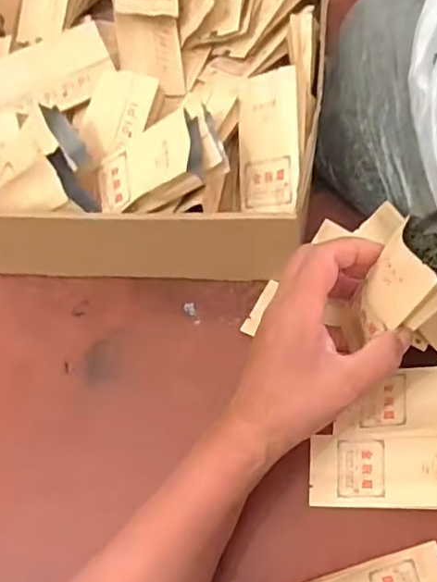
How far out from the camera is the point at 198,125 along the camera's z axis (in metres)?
0.415

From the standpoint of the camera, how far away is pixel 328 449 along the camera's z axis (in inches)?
15.41

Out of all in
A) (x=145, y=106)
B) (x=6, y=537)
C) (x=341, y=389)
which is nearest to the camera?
(x=341, y=389)

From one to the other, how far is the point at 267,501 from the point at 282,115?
274mm

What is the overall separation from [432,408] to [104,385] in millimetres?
249

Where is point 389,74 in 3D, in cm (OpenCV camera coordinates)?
(12.4, -15.1, 43.4)

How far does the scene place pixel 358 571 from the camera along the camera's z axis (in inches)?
13.52

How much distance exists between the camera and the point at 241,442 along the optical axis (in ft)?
1.065

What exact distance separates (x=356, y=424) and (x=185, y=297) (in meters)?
0.171

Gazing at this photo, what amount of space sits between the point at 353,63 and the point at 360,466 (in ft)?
0.997

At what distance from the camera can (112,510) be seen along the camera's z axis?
0.419 meters

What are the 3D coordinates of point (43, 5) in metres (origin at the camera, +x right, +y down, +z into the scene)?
(-0.143, -0.232, 0.548)

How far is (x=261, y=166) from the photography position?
44.3cm

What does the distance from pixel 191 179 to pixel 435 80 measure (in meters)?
0.162

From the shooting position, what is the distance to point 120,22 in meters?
0.531

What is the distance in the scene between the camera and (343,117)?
1.519 ft

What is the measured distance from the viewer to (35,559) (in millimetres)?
412

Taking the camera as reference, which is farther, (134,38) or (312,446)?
(134,38)

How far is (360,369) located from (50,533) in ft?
0.871

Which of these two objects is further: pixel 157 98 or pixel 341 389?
pixel 157 98

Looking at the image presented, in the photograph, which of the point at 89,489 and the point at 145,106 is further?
the point at 145,106

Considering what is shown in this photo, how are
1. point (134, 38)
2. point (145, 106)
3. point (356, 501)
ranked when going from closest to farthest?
point (356, 501) → point (145, 106) → point (134, 38)

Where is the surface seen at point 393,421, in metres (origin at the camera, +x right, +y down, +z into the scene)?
(0.123, 0.092, 0.383)
